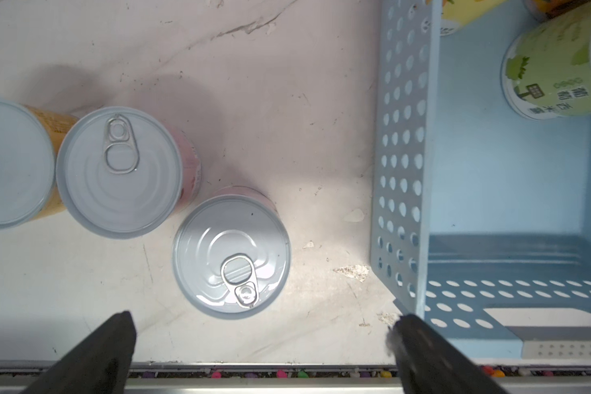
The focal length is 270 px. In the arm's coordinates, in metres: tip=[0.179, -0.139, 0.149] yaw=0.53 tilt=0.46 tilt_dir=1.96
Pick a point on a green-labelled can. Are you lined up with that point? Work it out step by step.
Green-labelled can: at (580, 66)
Spot straight below the gripper: (259, 259)
Error right in the image ≈ 0.217 m
Error up in the image ≈ 0.116 m
Image right, in the arm's axes = (cos(yaw), sin(yaw)) = (cos(0.53), sin(0.53)) = (0.863, 0.506)
Image up, in the arm's axes = (-sin(yaw), cos(yaw)) = (-0.506, 0.863)
Move = error right · image right + error up · image up = 0.217 · (0.863, 0.506) + 0.116 · (-0.506, 0.863) = (0.129, 0.210) m
Target = tip + move = (0.179, -0.139) + (0.129, 0.210) = (0.308, 0.071) m
Length of the move = √(0.129² + 0.210²) = 0.246 m
Lined up (within 0.02 m)? 0.246 ≥ 0.02, so no
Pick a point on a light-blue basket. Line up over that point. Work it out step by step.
Light-blue basket: at (513, 204)
Spot straight below the gripper: (259, 259)
Error right in the image ≈ 0.227 m
Error up in the image ≈ 0.023 m
Image right, in the arm's axes = (cos(yaw), sin(yaw)) = (cos(0.53), sin(0.53)) = (0.863, 0.506)
Image up, in the arm's axes = (-sin(yaw), cos(yaw)) = (-0.506, 0.863)
Move = error right · image right + error up · image up = 0.227 · (0.863, 0.506) + 0.023 · (-0.506, 0.863) = (0.184, 0.135) m
Target = tip + move = (0.179, -0.139) + (0.184, 0.135) = (0.363, -0.004) m
Length of the move = √(0.184² + 0.135²) = 0.228 m
Lined up to begin with (within 0.02 m)? 0.228 ≥ 0.02, so no
